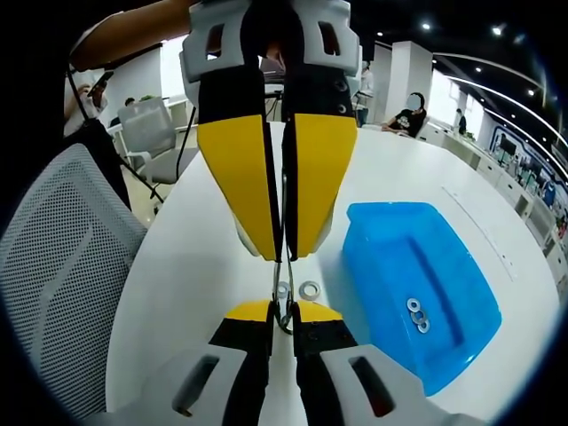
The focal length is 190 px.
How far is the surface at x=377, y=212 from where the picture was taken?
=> 16.8 cm
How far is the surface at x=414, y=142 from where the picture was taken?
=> 65.0 cm
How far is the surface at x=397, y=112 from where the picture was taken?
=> 311.1 cm
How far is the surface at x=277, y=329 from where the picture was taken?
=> 12.6 cm
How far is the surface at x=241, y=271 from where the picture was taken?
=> 16.7 cm
